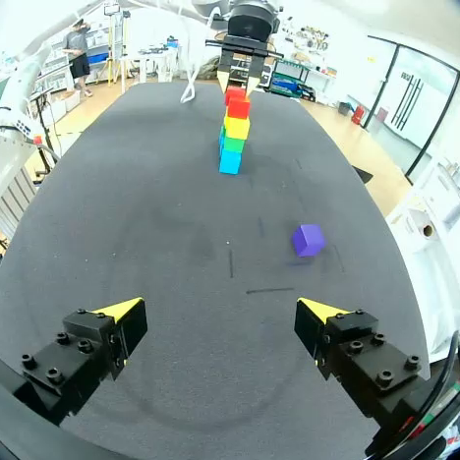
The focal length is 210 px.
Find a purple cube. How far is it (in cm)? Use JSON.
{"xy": [308, 238], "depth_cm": 24.2}
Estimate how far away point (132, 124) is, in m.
0.401
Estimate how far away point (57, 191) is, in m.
0.254
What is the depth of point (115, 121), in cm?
40.6
